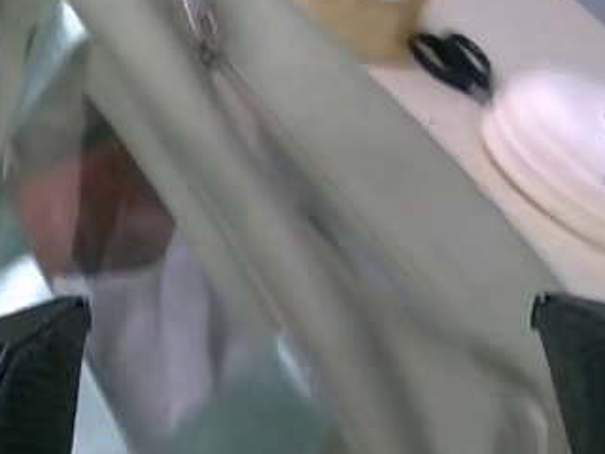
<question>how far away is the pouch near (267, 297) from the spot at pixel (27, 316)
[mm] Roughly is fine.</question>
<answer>~70 millimeters</answer>
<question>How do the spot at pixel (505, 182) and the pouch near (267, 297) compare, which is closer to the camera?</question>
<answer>the pouch near (267, 297)</answer>
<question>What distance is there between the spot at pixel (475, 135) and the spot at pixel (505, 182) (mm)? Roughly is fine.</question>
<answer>~44 millimeters</answer>
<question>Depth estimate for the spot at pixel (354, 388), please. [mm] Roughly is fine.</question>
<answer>~140 millimeters</answer>
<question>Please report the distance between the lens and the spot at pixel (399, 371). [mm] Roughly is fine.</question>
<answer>~149 millimeters</answer>
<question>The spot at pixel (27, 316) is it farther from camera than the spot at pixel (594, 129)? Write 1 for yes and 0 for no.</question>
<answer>0</answer>
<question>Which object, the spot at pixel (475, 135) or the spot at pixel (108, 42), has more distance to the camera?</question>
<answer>the spot at pixel (475, 135)</answer>
